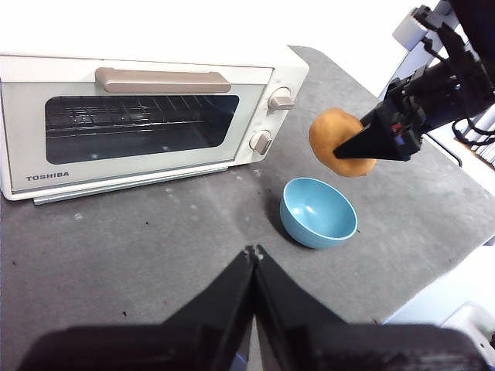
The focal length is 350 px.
Q1. gripper pushed 0.7 metres where it points... still short of the blue bowl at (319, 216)? Answer yes or no.
A1. no

Q2. can u tell if the blue bowl is left or right of gripper
A2. right

